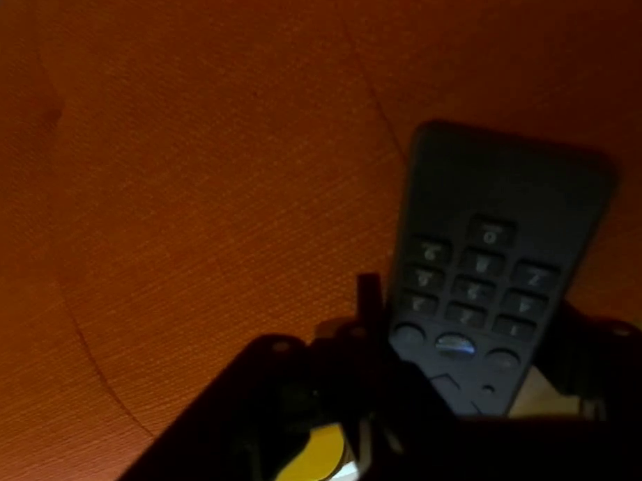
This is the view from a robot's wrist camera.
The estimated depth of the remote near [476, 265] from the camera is 13 cm.
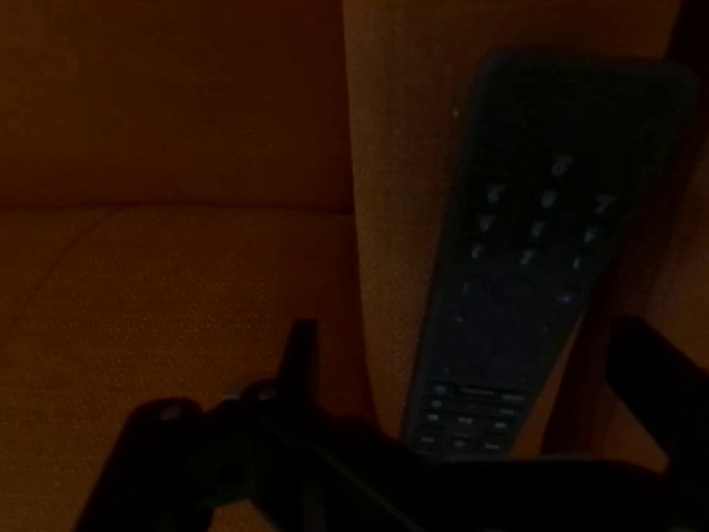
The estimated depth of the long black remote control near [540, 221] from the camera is 14 cm.
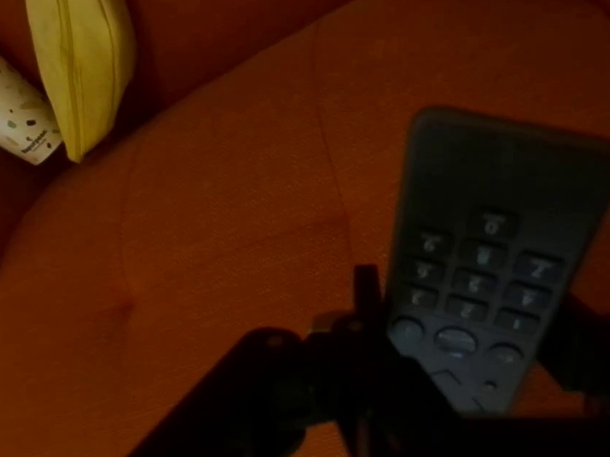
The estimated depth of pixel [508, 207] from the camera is 12 cm.
